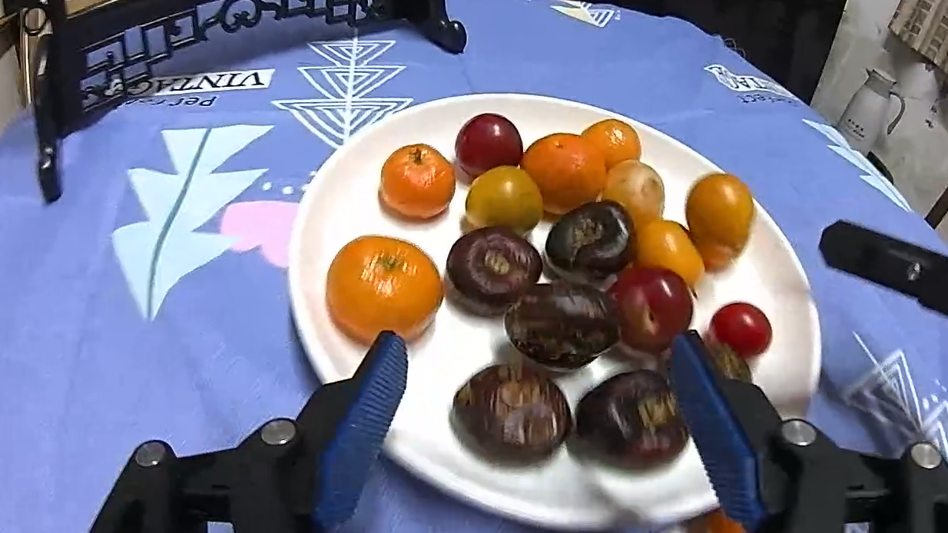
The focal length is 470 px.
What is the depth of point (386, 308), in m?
0.16
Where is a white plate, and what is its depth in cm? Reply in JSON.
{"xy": [563, 493], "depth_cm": 14.2}
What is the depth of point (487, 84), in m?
0.39
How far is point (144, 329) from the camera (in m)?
0.16
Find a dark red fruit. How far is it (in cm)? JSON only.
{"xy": [486, 143], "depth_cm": 24.8}
